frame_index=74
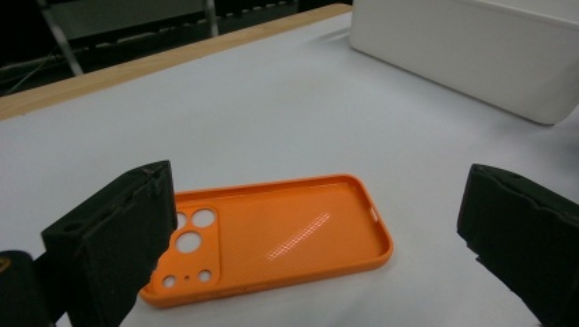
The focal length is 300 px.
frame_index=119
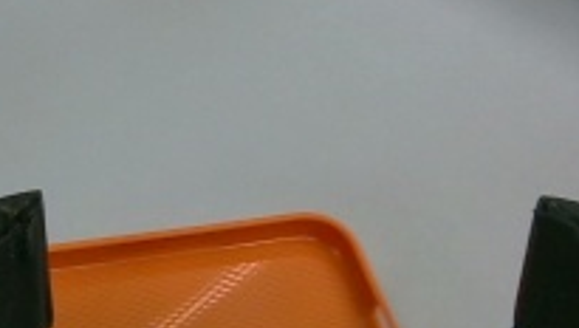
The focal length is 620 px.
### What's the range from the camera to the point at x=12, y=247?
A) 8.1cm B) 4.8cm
A

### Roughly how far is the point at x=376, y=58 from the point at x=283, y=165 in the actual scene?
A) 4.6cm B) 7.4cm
B

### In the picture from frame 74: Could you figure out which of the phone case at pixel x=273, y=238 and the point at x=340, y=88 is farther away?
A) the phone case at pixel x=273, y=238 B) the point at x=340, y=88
B

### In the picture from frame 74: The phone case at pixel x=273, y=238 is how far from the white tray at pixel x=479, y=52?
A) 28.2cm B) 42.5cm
A

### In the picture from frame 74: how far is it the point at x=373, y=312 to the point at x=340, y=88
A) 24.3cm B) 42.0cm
A

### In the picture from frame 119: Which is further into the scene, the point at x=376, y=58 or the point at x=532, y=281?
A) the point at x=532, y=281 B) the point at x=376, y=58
B

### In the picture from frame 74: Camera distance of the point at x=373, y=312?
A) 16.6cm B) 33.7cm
A

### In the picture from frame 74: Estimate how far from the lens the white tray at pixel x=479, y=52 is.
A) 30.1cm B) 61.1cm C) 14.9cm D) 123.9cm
A

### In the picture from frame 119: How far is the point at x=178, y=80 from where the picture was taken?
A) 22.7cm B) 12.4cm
A

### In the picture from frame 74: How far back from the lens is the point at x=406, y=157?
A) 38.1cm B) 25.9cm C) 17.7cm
B

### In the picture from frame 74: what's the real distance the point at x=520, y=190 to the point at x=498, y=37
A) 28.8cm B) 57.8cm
A

